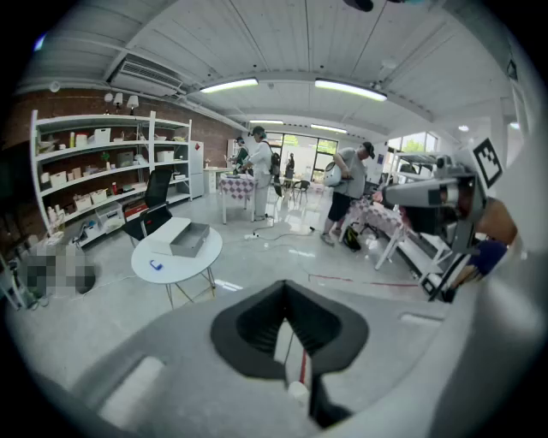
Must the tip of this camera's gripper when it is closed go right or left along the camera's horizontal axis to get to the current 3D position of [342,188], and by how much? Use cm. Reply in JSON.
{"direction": "right", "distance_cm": 92.6}

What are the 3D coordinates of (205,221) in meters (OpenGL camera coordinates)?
(-1.422, -0.078, -2.312)

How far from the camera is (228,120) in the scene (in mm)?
3905

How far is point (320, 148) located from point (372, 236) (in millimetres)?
4181

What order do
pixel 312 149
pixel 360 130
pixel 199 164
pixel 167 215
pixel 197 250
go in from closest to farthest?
pixel 197 250 → pixel 167 215 → pixel 199 164 → pixel 360 130 → pixel 312 149

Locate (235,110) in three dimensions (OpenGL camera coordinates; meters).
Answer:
(-1.536, 3.753, -3.686)

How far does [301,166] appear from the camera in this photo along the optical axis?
544.6 centimetres

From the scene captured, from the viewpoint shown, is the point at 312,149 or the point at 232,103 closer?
the point at 232,103

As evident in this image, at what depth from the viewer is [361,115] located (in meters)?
2.749

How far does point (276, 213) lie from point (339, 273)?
193.9 centimetres

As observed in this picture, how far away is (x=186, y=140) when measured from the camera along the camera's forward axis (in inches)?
104.38

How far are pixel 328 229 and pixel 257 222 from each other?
1347 millimetres

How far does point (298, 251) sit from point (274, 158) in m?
1.554

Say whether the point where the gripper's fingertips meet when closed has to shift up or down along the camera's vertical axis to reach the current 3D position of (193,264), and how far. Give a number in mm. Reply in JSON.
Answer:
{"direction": "down", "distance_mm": 182}

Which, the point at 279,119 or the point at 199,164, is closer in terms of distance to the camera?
the point at 199,164

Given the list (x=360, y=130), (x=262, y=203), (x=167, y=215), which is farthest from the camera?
(x=360, y=130)

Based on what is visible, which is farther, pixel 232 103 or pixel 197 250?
pixel 232 103

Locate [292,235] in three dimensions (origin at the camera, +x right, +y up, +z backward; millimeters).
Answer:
(243, -330, -2271)

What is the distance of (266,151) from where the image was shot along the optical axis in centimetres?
191.4

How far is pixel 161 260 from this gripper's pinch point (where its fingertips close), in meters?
0.759

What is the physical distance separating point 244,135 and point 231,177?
442.5 cm

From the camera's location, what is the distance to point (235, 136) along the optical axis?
5.227 m

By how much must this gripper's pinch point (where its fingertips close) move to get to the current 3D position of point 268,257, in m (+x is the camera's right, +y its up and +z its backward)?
(-0.146, -0.487, -1.592)

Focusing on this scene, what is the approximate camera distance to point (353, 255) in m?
1.930

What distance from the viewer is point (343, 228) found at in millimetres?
2113

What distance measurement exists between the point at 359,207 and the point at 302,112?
3.659m

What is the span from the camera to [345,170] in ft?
5.234
